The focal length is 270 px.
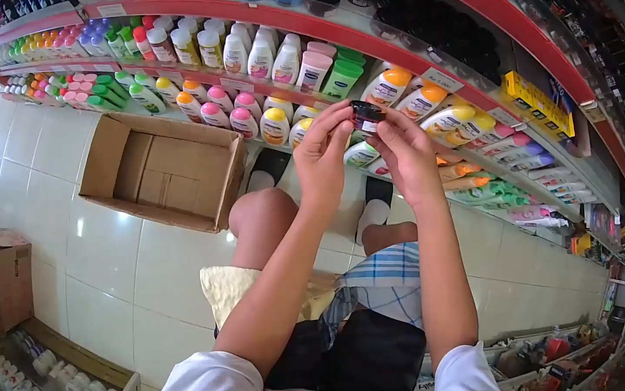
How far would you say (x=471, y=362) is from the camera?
253 mm

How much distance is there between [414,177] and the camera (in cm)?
31.6

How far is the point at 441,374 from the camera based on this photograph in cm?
27.8

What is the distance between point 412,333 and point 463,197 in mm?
706

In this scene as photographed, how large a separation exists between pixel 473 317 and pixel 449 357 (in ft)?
0.237

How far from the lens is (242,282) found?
1.207ft

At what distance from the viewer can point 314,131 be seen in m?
0.329

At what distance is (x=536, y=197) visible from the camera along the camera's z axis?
0.783 metres

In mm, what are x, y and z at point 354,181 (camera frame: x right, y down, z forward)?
(162, -54, 1025)

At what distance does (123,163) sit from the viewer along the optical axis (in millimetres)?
791

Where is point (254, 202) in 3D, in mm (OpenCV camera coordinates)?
(-95, 11, 429)

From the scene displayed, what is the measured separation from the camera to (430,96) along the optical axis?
1.530ft

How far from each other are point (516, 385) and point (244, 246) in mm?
1213

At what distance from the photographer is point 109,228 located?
1.897 meters

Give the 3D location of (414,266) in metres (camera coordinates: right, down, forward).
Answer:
(0.174, 0.120, 0.420)

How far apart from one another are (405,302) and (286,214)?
0.247 metres
